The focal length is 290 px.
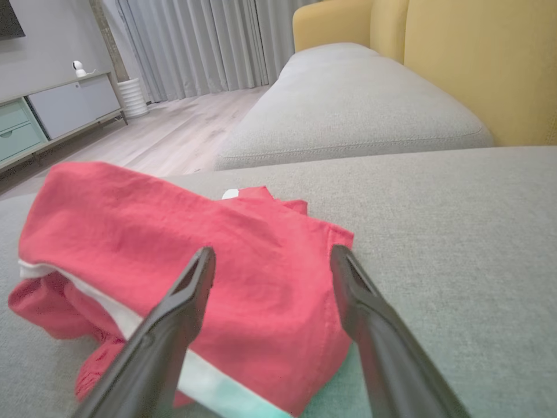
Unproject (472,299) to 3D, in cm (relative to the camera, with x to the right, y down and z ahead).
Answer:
(11.5, 5.4, 16.8)

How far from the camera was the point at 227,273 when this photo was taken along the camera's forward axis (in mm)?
152

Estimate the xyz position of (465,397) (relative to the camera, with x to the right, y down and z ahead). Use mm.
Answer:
(87, 87, 125)

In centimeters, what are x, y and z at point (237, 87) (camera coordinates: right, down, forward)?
(-51.1, -149.3, 364.7)

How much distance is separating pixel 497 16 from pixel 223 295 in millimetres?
739

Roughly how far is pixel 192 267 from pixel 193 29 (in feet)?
13.089

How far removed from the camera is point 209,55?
349.5 centimetres

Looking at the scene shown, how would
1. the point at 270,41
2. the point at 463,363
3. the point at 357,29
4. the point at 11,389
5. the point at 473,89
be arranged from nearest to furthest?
the point at 463,363, the point at 11,389, the point at 473,89, the point at 357,29, the point at 270,41

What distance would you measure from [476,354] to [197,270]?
0.147 m

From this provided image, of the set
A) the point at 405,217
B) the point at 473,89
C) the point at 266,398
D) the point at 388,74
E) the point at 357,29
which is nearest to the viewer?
the point at 266,398

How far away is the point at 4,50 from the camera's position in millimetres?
2064

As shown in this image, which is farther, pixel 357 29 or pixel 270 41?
pixel 270 41

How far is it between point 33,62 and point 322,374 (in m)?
3.212

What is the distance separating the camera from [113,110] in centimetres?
271.4

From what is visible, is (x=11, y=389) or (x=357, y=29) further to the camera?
(x=357, y=29)

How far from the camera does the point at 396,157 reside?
0.376 metres

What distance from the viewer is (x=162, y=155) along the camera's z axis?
1.823m

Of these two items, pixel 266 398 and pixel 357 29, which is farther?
pixel 357 29

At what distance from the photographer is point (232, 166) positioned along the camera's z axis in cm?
59.7

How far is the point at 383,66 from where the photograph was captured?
1.049m

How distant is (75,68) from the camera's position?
8.199ft

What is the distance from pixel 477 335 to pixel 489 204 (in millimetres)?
140

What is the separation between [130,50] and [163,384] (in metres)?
4.256
